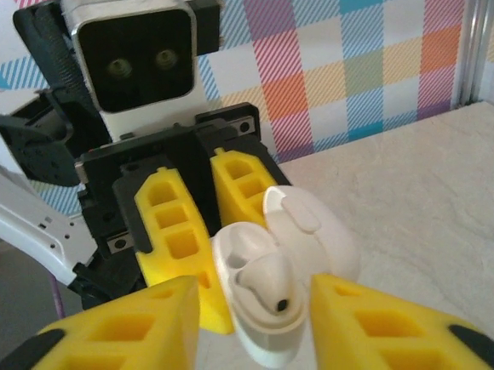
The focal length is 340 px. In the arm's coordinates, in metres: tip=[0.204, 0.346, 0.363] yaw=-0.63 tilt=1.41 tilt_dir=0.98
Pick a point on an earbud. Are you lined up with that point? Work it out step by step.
Earbud: at (268, 276)
Going straight down, the gripper lands at: (256, 299)
Offset right in the picture ≈ 0.004 m
Offset up in the picture ≈ 0.006 m
Picture right, in the arm's axes = (cos(yaw), sin(yaw)) = (cos(-0.63), sin(-0.63)) = (0.808, -0.589)
Picture up, in the arm's axes = (-sin(yaw), cos(yaw)) = (0.589, 0.808)
Move = offset right · picture right + offset up · picture up = 0.004 · (0.808, -0.589) + 0.006 · (0.589, 0.808) = (0.007, 0.002) m
New position = tip + move = (0.204, 0.346) + (0.007, 0.002) = (0.211, 0.348) m
Length of the move = √(0.007² + 0.002²) = 0.007 m
Lined up (within 0.02 m)? 0.007 < 0.02, so yes
